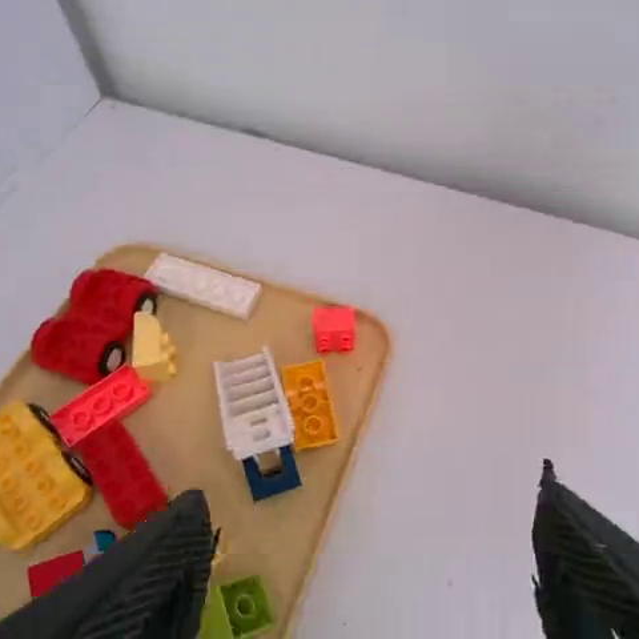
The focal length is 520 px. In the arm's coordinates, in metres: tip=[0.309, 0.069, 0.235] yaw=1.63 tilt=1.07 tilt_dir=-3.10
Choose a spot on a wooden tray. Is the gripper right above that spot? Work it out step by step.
Wooden tray: pixel (274, 535)
Spot straight below the gripper: (359, 634)
Gap right in the picture ≈ -0.057 m
Gap up in the picture ≈ 0.057 m
Picture right, in the arm's axes = (cos(yaw), sin(yaw)) = (cos(1.63), sin(1.63)) = (-0.059, 0.998)
Picture up, in the arm's axes = (-sin(yaw), cos(yaw)) = (-0.998, -0.059)
Move = gap right × picture right + gap up × picture up = -0.057 × (-0.059, 0.998) + 0.057 × (-0.998, -0.059) = (-0.054, -0.060) m
Target = tip + move = (0.309, 0.069) + (-0.054, -0.060) = (0.255, 0.009) m
Length of the move = √((-0.054)² + (-0.060)²) = 0.081 m
Lined up (within 0.02 m)? 0.081 ≥ 0.02, so no
